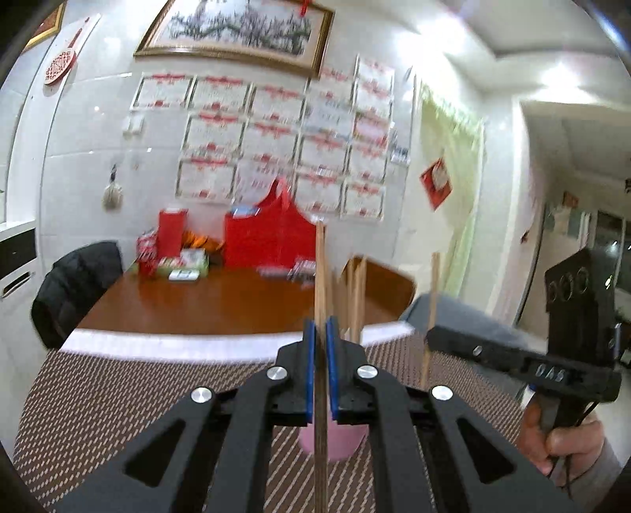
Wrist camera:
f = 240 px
[INFO] camera depth of the surface at x=234, y=88: 33.5 inches
[INFO] the pink holder at x=335, y=440 ↔ the surface at x=373, y=426 distance: 8.2 inches
[INFO] depth at the pink holder at x=335, y=440: 8.4 inches
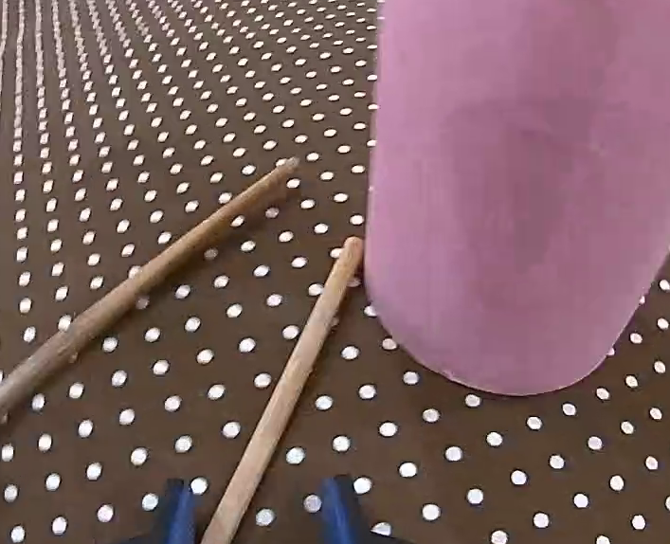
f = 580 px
[INFO] camera depth of the pink holder at x=541, y=163: 3.8 inches
[INFO] the pink holder at x=541, y=163 ↔ the lighter chopstick at x=285, y=390 distance: 3.2 inches
[INFO] depth at the surface at x=347, y=84: 9.6 inches
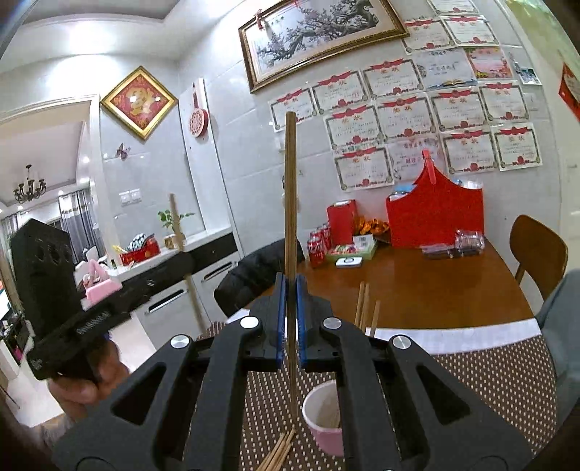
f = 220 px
[INFO] camera depth of the surface at x=196, y=93: 55.1 inches
[INFO] the surface at x=314, y=346 ↔ the surface at x=182, y=93 distance: 79.9 inches
[INFO] depth at the surface at x=314, y=346: 2.6 inches
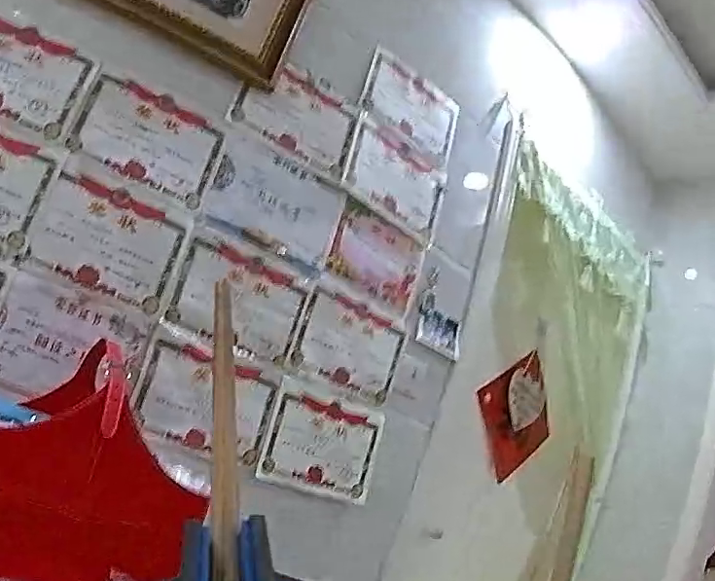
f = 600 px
[INFO] camera depth of the surface at x=362, y=359: 50.0 inches
[INFO] the surface at x=362, y=359 ↔ the surface at x=541, y=42 distance: 51.2 inches
[INFO] depth at the surface at x=200, y=309: 41.3 inches
